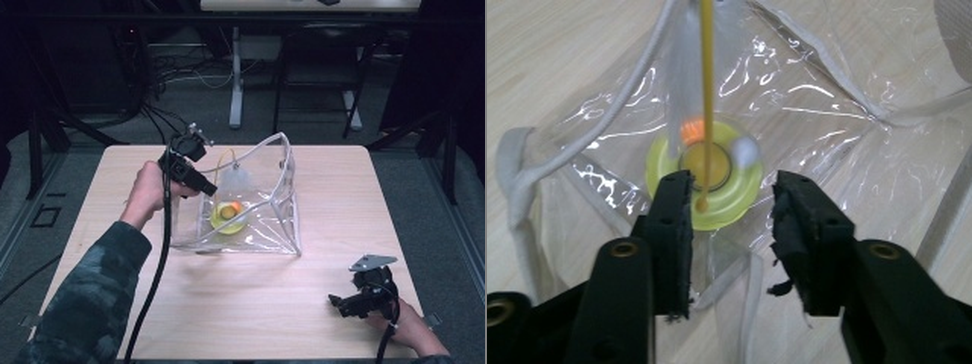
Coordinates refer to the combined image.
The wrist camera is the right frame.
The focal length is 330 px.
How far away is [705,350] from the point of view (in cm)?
26.5

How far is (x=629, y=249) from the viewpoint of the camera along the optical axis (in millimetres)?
71

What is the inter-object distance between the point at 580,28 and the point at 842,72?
0.254m

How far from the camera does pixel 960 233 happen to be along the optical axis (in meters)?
0.320

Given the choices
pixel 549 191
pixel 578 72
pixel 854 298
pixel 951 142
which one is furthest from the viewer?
pixel 951 142

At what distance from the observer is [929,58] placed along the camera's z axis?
0.354m

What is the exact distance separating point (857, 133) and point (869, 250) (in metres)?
0.270

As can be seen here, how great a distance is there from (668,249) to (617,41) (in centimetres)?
28.5

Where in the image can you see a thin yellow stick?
[707,91]

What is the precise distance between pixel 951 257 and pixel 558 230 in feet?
1.143

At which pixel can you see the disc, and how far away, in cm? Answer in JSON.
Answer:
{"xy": [660, 162], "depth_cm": 23.7}

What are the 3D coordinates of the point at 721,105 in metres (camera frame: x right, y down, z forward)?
(-0.008, -0.071, 0.305)

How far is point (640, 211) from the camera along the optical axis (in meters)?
0.275

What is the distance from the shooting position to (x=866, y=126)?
1.060 ft

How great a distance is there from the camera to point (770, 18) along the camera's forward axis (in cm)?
32.2

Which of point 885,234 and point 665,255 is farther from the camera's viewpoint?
point 885,234

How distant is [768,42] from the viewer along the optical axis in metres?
0.321

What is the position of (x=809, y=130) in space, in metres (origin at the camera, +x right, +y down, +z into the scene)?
(0.073, -0.047, 0.314)

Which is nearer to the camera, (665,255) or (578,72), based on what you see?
(665,255)
